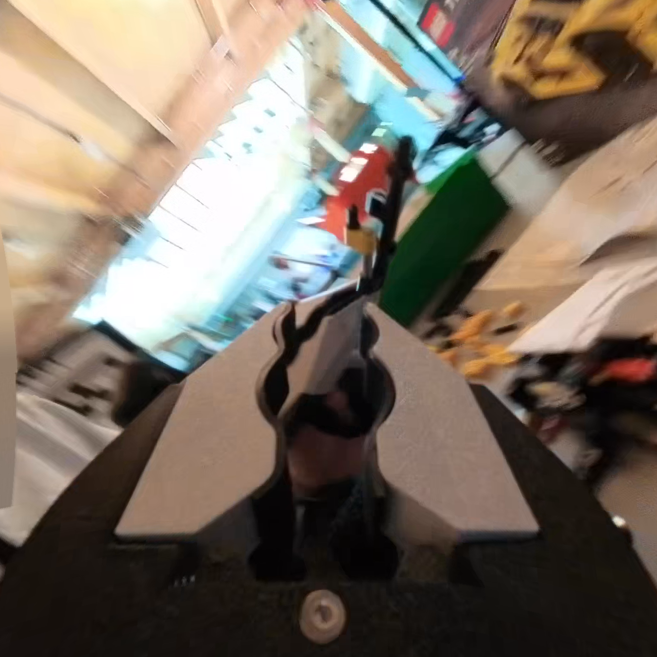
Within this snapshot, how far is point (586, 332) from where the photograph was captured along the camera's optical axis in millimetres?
192

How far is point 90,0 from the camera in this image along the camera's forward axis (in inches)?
123.09

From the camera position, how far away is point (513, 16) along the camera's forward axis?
1.379ft

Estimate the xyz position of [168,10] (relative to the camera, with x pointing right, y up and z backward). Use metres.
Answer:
(-1.506, 2.967, -3.863)

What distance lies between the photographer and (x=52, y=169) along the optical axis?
3942mm

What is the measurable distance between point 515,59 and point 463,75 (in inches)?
3.30

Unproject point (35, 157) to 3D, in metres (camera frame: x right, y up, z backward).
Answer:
(-2.664, 1.525, -3.664)

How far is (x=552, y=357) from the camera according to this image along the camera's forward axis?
0.24 m

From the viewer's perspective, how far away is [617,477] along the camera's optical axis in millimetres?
179

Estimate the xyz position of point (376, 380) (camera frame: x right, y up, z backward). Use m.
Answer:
(0.013, -0.014, -0.102)

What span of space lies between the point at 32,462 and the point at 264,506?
30.9cm

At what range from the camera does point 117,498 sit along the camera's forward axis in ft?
0.22

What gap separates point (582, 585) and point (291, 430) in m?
0.18

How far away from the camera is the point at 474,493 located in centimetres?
6.7

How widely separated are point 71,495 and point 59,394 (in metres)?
0.69

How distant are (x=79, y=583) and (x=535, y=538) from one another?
0.07 metres

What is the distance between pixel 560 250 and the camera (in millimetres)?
370
